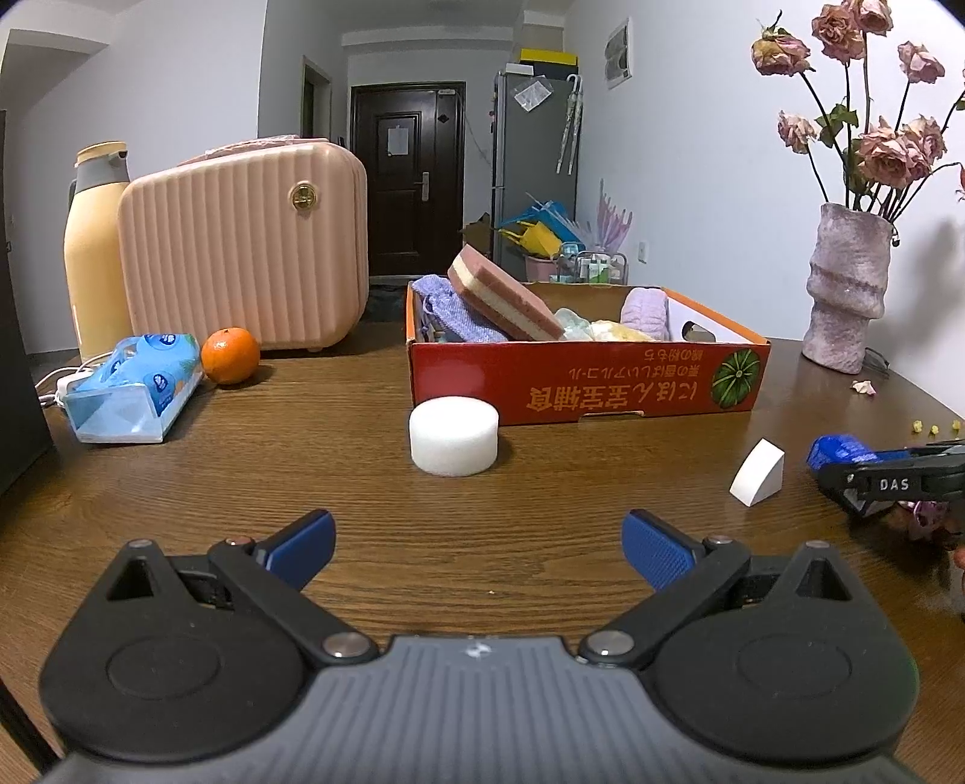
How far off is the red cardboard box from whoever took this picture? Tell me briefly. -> 34.1 cm.
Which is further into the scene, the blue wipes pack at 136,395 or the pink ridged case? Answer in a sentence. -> My answer is the pink ridged case.
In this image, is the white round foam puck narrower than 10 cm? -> yes
